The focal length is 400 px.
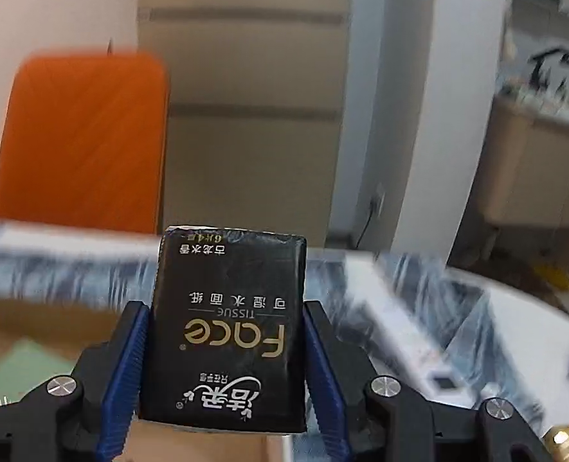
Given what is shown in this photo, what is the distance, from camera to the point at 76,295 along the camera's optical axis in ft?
1.00

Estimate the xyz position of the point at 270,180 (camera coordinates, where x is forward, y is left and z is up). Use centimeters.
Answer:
(105.2, 3.7, 13.4)

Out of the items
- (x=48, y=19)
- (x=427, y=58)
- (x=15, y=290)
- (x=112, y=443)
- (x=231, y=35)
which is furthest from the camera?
(x=48, y=19)

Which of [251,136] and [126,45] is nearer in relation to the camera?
[251,136]

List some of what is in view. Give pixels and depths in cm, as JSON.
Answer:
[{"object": "black tissue pack", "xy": [227, 327], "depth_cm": 10.8}]

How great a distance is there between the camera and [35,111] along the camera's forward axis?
54.3 centimetres

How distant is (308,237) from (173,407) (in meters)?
1.06

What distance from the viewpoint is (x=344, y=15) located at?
2.760 ft

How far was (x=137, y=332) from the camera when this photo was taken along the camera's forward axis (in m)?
0.10

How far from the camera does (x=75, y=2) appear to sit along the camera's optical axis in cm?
116.5

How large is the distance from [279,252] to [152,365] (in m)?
0.05

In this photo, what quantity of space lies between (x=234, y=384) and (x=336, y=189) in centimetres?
161.1

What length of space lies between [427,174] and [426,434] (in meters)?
1.18

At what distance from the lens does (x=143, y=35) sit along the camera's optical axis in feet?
2.72

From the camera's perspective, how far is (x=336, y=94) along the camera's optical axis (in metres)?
0.94

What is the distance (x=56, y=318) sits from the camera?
0.820ft

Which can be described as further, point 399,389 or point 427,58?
point 427,58

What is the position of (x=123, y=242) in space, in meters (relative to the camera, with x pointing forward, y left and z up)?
(0.402, 0.172, -0.014)
